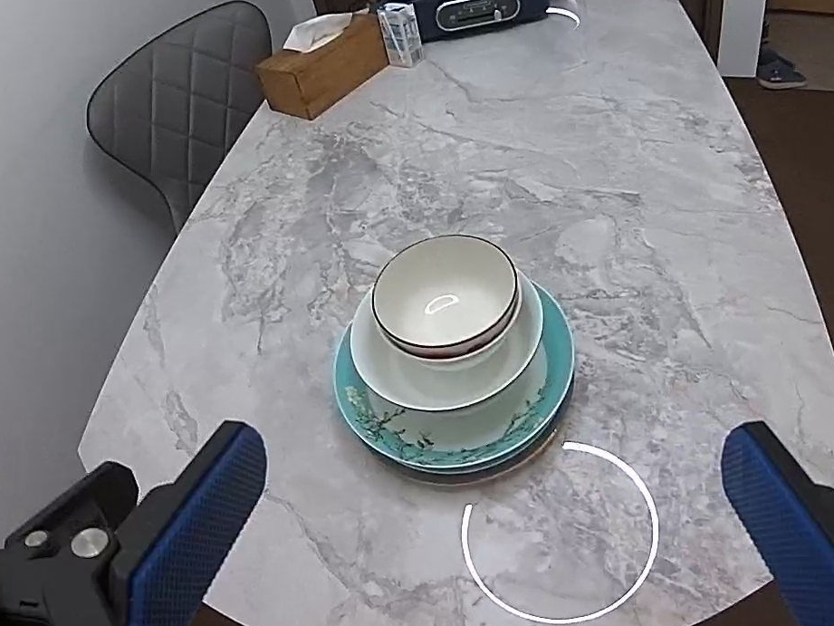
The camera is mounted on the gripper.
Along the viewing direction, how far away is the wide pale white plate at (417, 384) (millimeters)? It's roughly 421 mm from the lens.
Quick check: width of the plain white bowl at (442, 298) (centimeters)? Around 11.7 cm across.
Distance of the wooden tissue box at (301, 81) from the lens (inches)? Depth: 32.0 in.
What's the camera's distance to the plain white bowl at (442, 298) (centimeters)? 44.5 cm or so.
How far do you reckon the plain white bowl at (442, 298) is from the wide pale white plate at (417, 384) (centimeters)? Roughly 7.2 cm.
